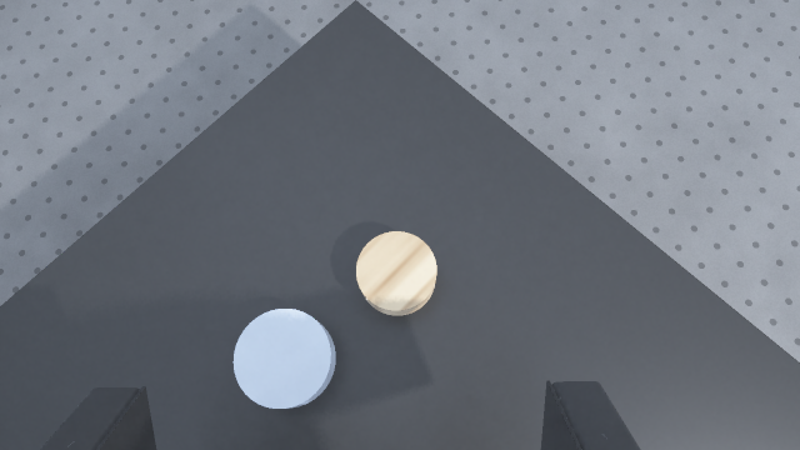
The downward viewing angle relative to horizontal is 73°.
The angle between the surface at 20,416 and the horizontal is 0°.
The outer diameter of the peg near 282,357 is 0.028 metres.
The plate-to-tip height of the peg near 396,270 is 0.011 metres.
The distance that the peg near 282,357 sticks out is 0.010 metres.
